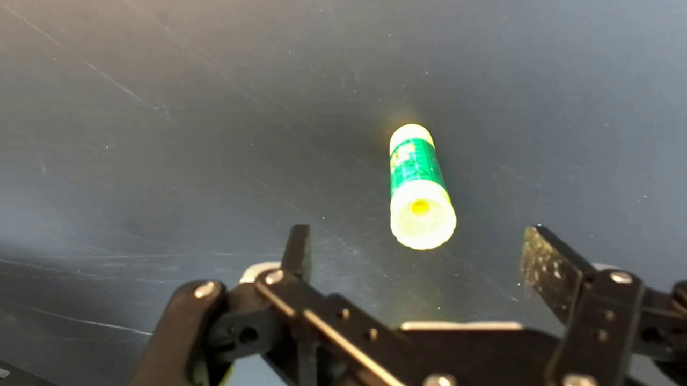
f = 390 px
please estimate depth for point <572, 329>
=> about 8.6 centimeters
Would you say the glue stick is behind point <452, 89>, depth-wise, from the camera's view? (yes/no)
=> no
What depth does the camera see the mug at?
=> No mug in view, so I can't say.
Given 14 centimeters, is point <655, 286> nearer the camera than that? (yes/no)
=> no
